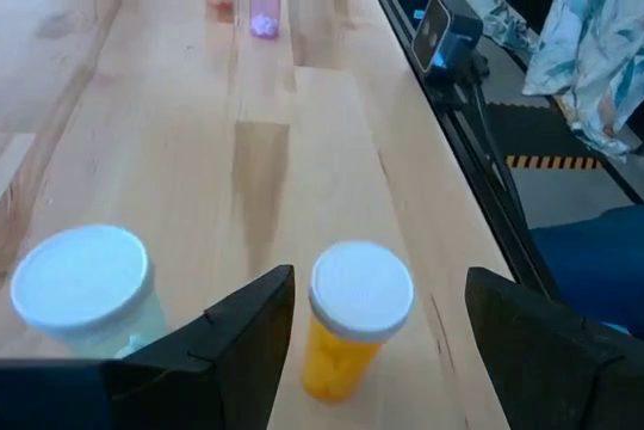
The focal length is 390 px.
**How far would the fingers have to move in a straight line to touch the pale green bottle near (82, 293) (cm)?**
Approximately 7.4 cm.

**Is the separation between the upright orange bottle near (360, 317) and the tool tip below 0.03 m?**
yes

